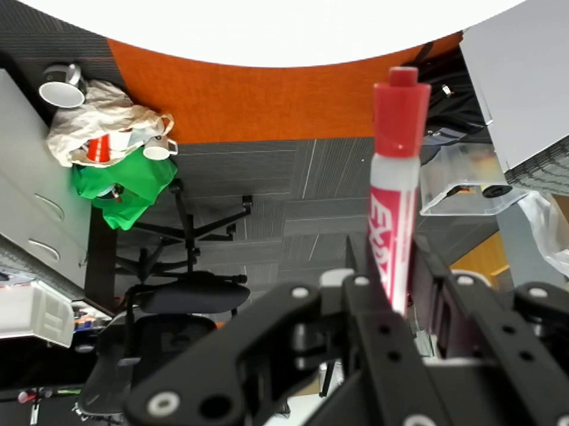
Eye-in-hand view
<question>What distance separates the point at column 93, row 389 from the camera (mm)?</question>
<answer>3052mm from the camera.</answer>
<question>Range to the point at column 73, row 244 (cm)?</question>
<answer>Roughly 173.8cm from the viewpoint.</answer>
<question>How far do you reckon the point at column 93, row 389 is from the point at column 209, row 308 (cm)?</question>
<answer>Around 136.2cm, point to point.</answer>
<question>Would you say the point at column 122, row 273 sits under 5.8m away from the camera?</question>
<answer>Yes</answer>
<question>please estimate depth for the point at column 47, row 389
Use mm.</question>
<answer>About 3988mm from the camera.</answer>
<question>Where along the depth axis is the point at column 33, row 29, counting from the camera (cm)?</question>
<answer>The point at column 33, row 29 sits about 124.8cm away.</answer>
